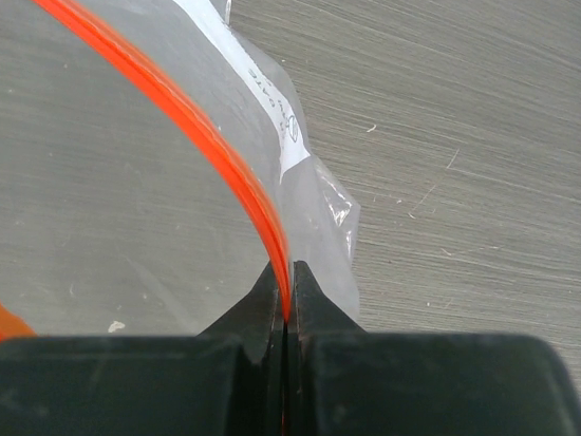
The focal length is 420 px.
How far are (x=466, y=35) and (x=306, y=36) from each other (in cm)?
19.2

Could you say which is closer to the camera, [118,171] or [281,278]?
[281,278]

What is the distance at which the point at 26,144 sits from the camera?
293mm

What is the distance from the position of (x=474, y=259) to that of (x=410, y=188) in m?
0.094

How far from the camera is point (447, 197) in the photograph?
0.401 metres

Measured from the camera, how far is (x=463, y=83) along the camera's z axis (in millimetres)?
436

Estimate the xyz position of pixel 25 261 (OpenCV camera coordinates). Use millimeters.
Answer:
(-179, 29, 279)

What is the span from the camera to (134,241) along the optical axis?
304 millimetres

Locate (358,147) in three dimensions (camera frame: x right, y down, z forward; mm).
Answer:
(62, -65, 380)

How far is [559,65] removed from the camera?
1.612 feet

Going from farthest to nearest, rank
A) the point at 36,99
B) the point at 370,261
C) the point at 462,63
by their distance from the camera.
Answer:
the point at 462,63 > the point at 370,261 > the point at 36,99

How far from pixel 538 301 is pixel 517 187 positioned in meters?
0.119

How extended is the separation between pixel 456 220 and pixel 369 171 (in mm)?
102

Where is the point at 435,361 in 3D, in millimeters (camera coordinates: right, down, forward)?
(12, 12, 33)

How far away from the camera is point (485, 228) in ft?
1.341

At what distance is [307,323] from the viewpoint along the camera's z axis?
3.47 inches

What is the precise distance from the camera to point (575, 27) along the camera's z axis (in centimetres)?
51.4

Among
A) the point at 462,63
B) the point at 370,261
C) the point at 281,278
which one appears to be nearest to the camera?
the point at 281,278

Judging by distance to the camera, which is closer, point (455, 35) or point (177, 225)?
point (177, 225)

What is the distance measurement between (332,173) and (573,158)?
1.007ft

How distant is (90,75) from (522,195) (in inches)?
16.66

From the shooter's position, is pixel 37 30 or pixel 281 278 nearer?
pixel 281 278

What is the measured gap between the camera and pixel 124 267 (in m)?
0.298
